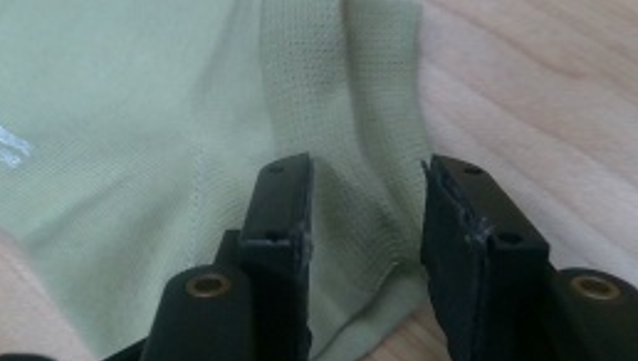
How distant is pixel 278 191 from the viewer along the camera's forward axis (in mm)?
86

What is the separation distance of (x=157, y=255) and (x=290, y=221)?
44mm

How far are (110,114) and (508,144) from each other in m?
0.093

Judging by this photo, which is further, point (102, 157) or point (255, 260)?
point (102, 157)

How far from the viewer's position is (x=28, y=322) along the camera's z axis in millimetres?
127

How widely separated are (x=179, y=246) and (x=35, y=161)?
0.150ft

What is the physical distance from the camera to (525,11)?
0.135 meters

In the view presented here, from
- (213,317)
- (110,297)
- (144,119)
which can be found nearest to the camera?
(213,317)

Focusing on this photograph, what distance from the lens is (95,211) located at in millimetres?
125

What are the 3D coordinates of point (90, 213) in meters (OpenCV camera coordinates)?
(-0.053, 0.008, 0.125)

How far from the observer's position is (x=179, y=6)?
0.455 feet

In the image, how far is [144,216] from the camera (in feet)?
0.366

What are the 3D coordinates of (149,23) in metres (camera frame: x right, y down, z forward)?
(-0.044, -0.041, 0.138)

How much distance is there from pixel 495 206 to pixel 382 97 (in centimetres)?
5.0

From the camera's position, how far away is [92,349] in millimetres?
105

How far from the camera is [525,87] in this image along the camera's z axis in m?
0.131

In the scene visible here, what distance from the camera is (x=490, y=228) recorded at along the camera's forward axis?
7.4cm

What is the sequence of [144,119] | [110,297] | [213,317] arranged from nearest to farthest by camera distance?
[213,317] → [110,297] → [144,119]

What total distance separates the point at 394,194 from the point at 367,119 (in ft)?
0.057

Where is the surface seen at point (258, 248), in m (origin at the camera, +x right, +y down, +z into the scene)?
(-0.008, 0.009, 0.072)

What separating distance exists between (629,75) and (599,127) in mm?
16

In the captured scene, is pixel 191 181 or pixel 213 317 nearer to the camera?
pixel 213 317

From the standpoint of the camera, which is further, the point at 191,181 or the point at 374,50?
the point at 374,50
